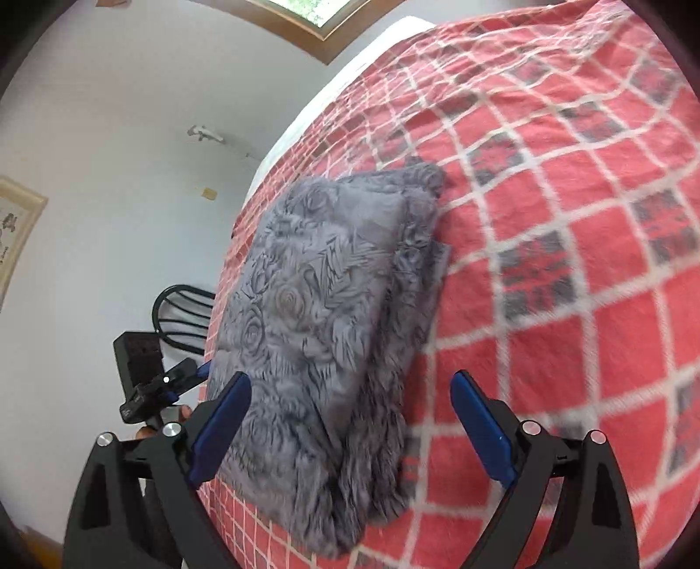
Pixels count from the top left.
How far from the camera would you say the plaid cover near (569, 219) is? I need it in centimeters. 10.8 cm
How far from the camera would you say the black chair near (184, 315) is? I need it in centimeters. 120.6 cm
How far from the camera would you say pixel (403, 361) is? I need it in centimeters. 15.6 cm
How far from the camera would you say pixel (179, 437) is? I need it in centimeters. 6.4 cm
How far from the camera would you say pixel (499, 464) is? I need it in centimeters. 6.4 cm
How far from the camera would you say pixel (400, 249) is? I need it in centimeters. 16.2 cm
